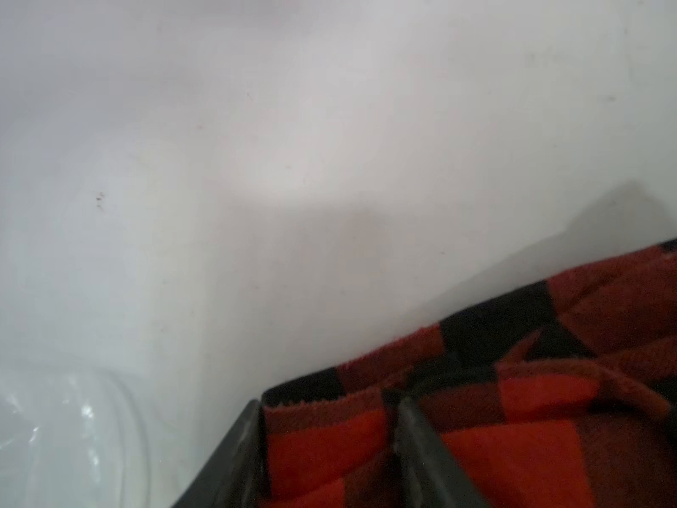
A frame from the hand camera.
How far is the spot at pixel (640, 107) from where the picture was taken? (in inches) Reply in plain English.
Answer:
The photo places the spot at pixel (640, 107) at a depth of 4.5 inches.
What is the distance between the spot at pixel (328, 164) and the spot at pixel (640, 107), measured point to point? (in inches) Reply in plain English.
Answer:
As the crow flies, the spot at pixel (328, 164) to the spot at pixel (640, 107) is 4.9 inches.
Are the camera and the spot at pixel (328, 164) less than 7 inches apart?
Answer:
Yep.
